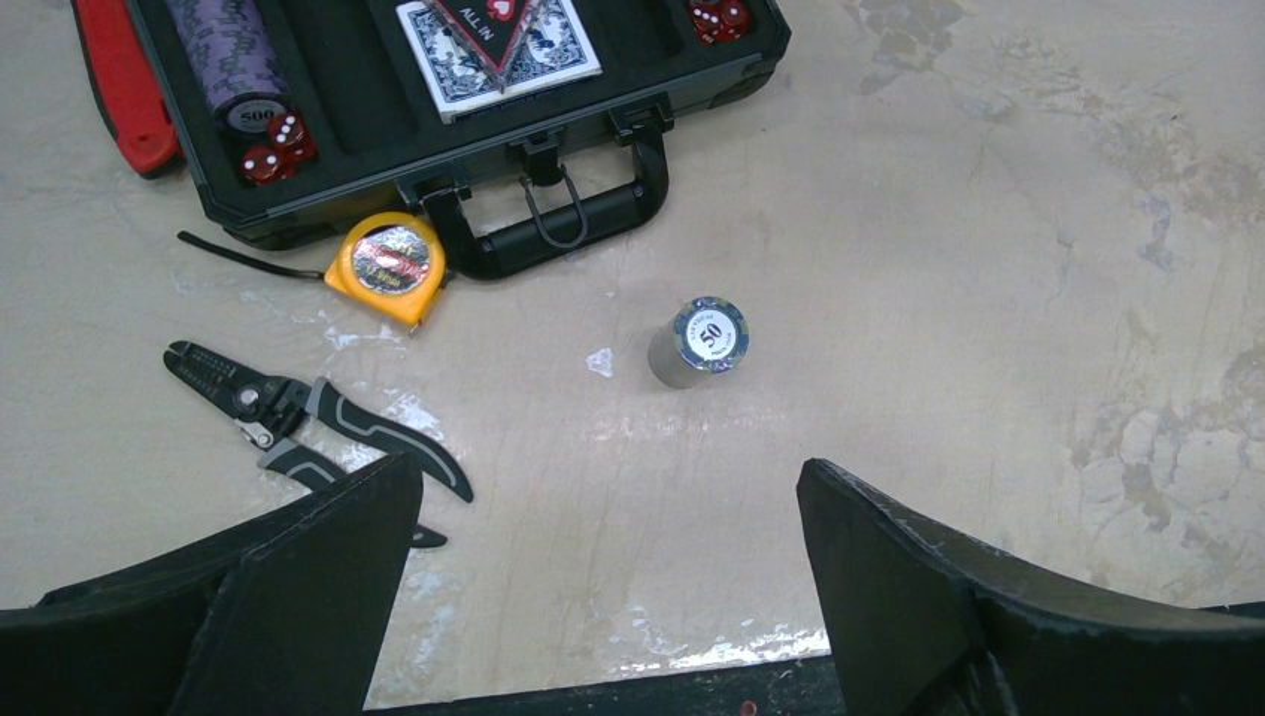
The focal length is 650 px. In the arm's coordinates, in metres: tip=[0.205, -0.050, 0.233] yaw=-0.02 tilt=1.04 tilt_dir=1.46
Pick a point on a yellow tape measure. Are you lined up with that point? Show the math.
Yellow tape measure: at (388, 267)
Where the gripper would land if it went straight down: (561, 479)
Error right in the picture ≈ -0.099 m
Error up in the picture ≈ 0.111 m
Picture right, in the arm's axes = (cos(yaw), sin(yaw)) = (cos(-0.02), sin(-0.02)) = (1.000, -0.020)
Picture up, in the arm's axes = (-sin(yaw), cos(yaw)) = (0.020, 1.000)
Move = error right · picture right + error up · picture up = -0.099 · (1.000, -0.020) + 0.111 · (0.020, 1.000) = (-0.097, 0.113) m
Target = tip + move = (0.205, -0.050) + (-0.097, 0.113) = (0.108, 0.063) m
Length of the move = √((-0.097)² + 0.113²) = 0.149 m
Lined up (within 0.02 m)? 0.149 ≥ 0.02, so no
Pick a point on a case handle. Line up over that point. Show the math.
Case handle: at (490, 257)
Where the gripper would land if it went straight down: (561, 479)
Error right in the picture ≈ -0.045 m
Error up in the picture ≈ 0.121 m
Picture right, in the arm's axes = (cos(yaw), sin(yaw)) = (cos(-0.02), sin(-0.02)) = (1.000, -0.020)
Picture up, in the arm's axes = (-sin(yaw), cos(yaw)) = (0.020, 1.000)
Move = error right · picture right + error up · picture up = -0.045 · (1.000, -0.020) + 0.121 · (0.020, 1.000) = (-0.043, 0.122) m
Target = tip + move = (0.205, -0.050) + (-0.043, 0.122) = (0.162, 0.072) m
Length of the move = √((-0.043)² + 0.122²) = 0.129 m
Already lined up (within 0.02 m)? 0.129 ≥ 0.02, so no
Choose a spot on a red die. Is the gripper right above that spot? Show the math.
Red die: at (287, 130)
Where the gripper would land if it went straight down: (561, 479)
Error right in the picture ≈ -0.148 m
Error up in the picture ≈ 0.171 m
Picture right, in the arm's axes = (cos(yaw), sin(yaw)) = (cos(-0.02), sin(-0.02)) = (1.000, -0.020)
Picture up, in the arm's axes = (-sin(yaw), cos(yaw)) = (0.020, 1.000)
Move = error right · picture right + error up · picture up = -0.148 · (1.000, -0.020) + 0.171 · (0.020, 1.000) = (-0.145, 0.174) m
Target = tip + move = (0.205, -0.050) + (-0.145, 0.174) = (0.060, 0.124) m
Length of the move = √((-0.145)² + 0.174²) = 0.226 m
Lined up (within 0.02 m)? 0.226 ≥ 0.02, so no
